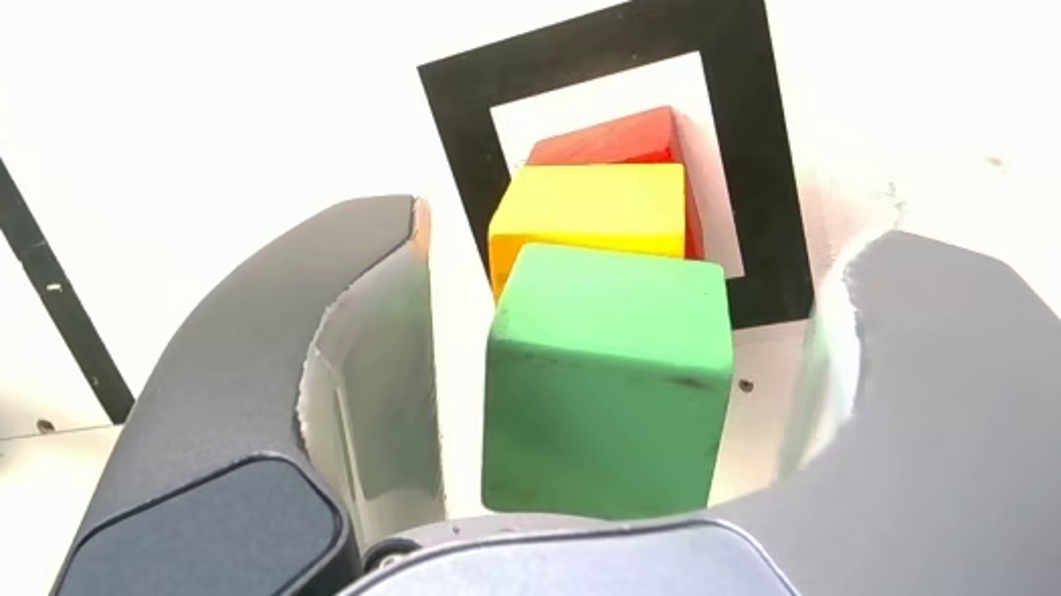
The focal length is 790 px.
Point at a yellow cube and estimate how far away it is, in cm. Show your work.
Pixel: (589, 211)
Endpoints: (488, 236), (685, 193)
Size in the image = √((685 − 488)² + (236 − 193)²) = 202 px
Real size ≈ 4.4 cm
Depth = focal length × real size ÷ size in the image = 790 × 4.4 ÷ 202 = 17.2 cm
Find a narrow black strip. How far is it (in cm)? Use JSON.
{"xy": [35, 257], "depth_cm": 31.8}
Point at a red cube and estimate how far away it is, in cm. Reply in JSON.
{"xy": [611, 142], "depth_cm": 21.2}
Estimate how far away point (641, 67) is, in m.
0.22
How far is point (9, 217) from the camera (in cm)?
31.3
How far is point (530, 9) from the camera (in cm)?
22.3
